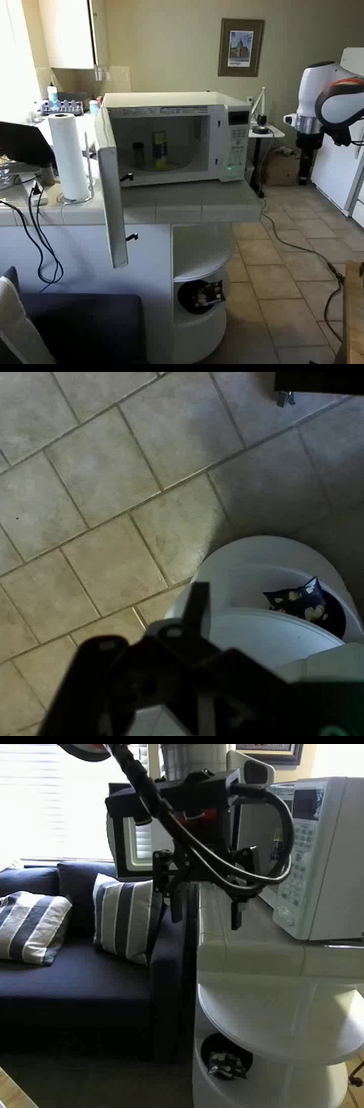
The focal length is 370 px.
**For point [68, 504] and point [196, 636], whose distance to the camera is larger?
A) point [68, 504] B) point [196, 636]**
A

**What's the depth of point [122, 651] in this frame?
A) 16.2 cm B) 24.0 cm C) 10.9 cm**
C

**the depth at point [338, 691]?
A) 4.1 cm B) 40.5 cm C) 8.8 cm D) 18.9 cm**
C

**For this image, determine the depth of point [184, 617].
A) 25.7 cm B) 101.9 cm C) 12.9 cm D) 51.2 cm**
C

